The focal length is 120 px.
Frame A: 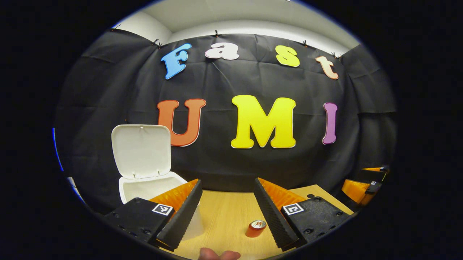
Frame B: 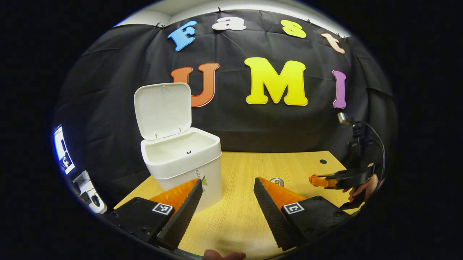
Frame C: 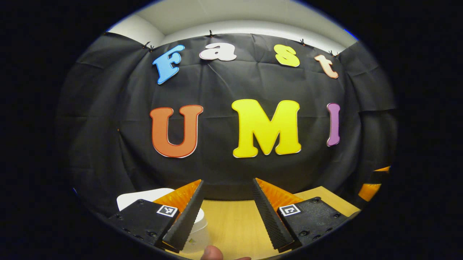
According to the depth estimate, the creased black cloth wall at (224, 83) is 54 cm from the camera.
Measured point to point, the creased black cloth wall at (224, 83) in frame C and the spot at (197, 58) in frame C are 29 cm apart.
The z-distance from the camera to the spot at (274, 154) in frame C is 50 cm.
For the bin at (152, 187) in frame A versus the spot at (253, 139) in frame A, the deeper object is the spot at (253, 139) in frame A.
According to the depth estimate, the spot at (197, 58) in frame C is 55 cm from the camera.
